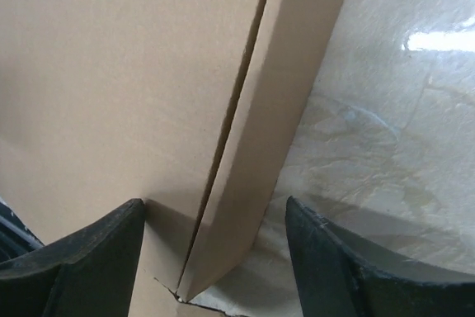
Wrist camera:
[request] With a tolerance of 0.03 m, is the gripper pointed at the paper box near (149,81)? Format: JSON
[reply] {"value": false}
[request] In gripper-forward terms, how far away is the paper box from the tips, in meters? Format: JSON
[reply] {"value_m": 0.031}
